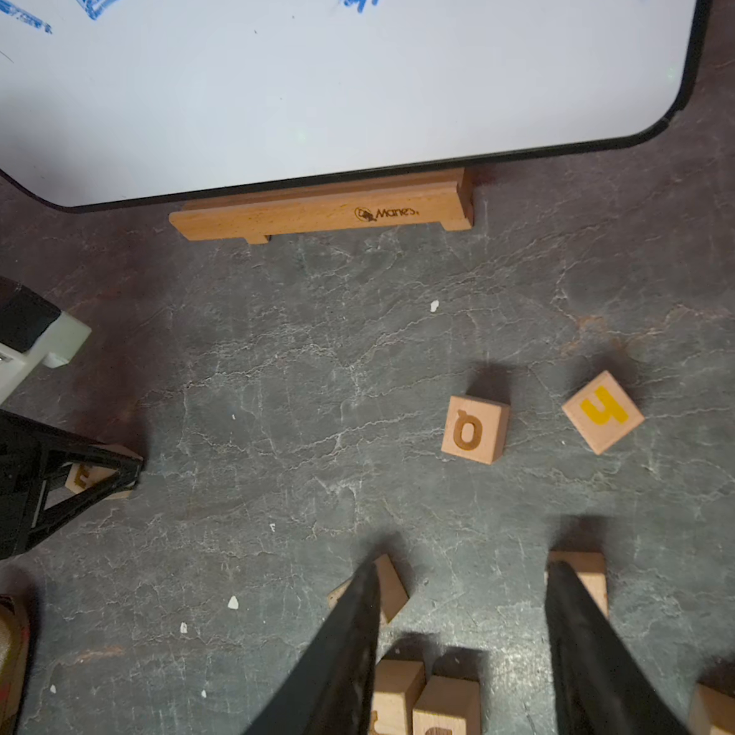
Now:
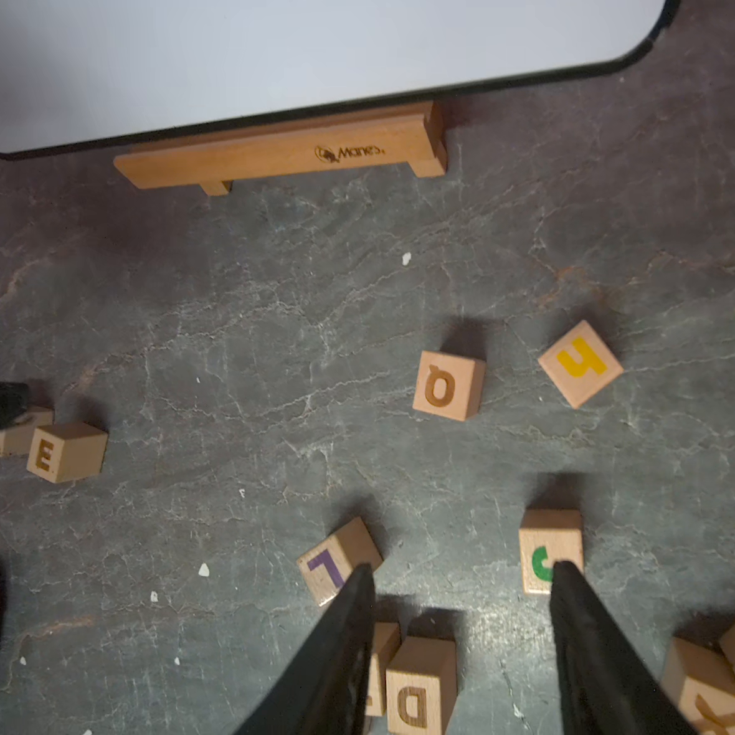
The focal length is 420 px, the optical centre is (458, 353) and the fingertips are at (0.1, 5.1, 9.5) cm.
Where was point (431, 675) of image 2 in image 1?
[457, 716]
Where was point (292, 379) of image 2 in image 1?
[323, 417]
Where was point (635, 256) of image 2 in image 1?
[653, 308]
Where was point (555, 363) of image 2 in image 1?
[579, 411]
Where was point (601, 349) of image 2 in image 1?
[622, 398]
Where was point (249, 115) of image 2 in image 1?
[290, 178]
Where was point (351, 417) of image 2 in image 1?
[379, 456]
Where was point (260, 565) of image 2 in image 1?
[288, 600]
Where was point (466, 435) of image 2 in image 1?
[491, 476]
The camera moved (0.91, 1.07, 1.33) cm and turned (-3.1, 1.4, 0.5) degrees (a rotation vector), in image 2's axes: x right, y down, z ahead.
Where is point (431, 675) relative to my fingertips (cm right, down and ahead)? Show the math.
In image 1: (457, 716)
Lens distortion: small
Without the rotation = (457, 716) rotated by (3.1, -1.4, -0.5) degrees = (450, 678)
Shift in x = 450 - 431 = 19 px
Pixels from centre = 450 - 458 = -8 px
Depth = (focal length * move right - pixels from centre * move ahead) / shift = (420 * 0.91 - (-8) * 1.33) / 19 = (382.2 - (-10.64)) / 19 = 392.84 / 19 = 20.7 cm
Right of the camera ~ -1.3 cm
Down from the camera ~ 14.8 cm
From the fingertips = (right, down, depth) - fingertips = (-1.3, 14.8, 20.7) - (0.1, 5.1, 9.5) = (-1.4, 9.7, 11.2) cm
Would the fingertips close on that exact spot? no
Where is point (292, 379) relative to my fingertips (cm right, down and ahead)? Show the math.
In image 1: (323, 417)
Lens distortion: small
Without the rotation = (323, 417) rotated by (3.1, -1.4, -0.5) degrees = (313, 396)
Shift in x = 313 - 292 = 21 px
Pixels from centre = 313 - 458 = -145 px
Depth = (focal length * move right - pixels from centre * move ahead) / shift = (420 * 0.91 - (-145) * 1.33) / 21 = (382.2 - (-192.85)) / 21 = 575.05 / 21 = 27.4 cm
Right of the camera = (x - centre x) * depth / focal length = (292 - 458) * 27.4 / 420 = -10.8 cm
Down from the camera = (y - centre y) * depth / focal length = (379 - 353) * 27.4 / 420 = 1.7 cm
From the fingertips = (right, down, depth) - fingertips = (-10.8, 1.7, 27.4) - (0.1, 5.1, 9.5) = (-10.9, -3.4, 17.9) cm
Would the fingertips close on that exact spot? no
